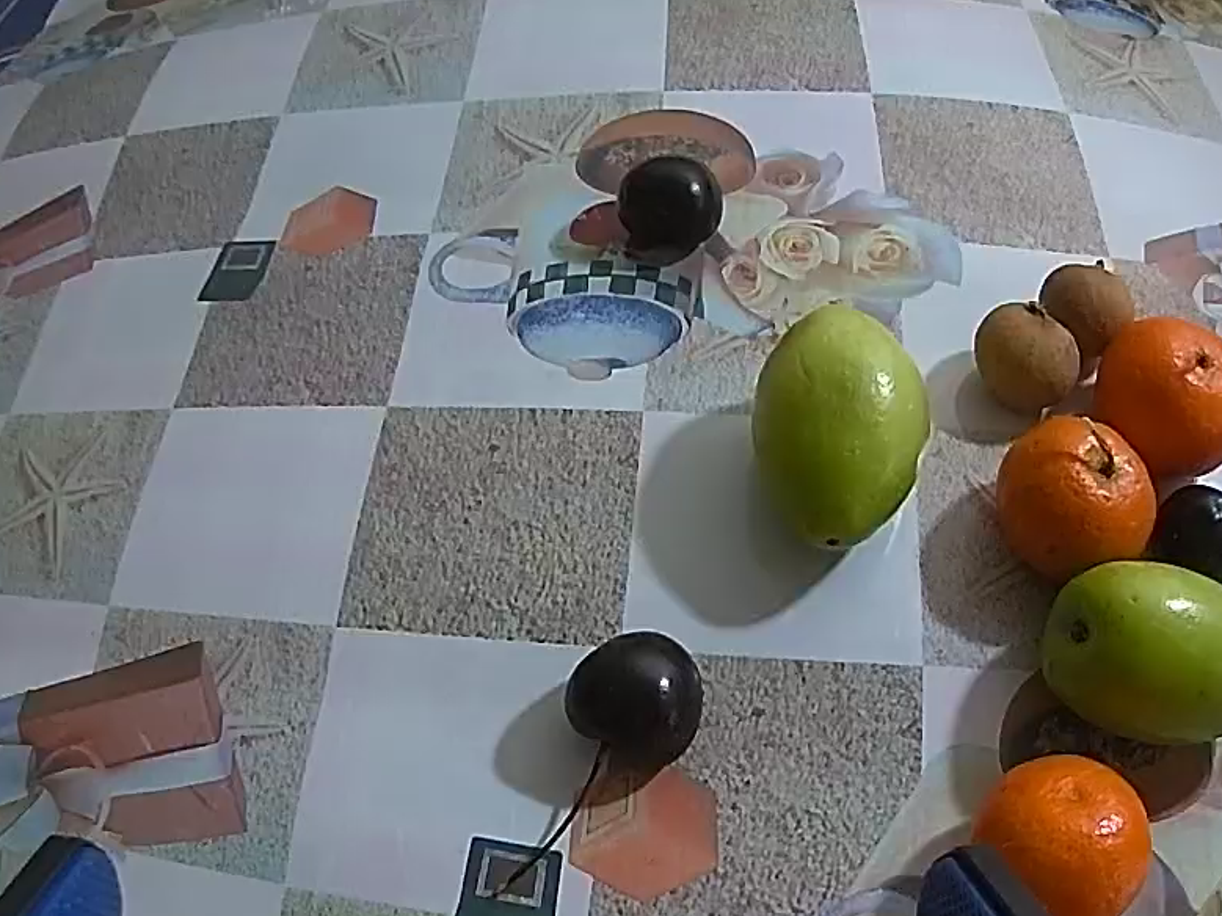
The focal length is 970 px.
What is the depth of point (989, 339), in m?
0.204
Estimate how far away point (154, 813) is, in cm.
21.1
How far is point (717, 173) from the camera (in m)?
0.262
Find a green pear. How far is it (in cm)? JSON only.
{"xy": [838, 388], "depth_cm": 18.5}
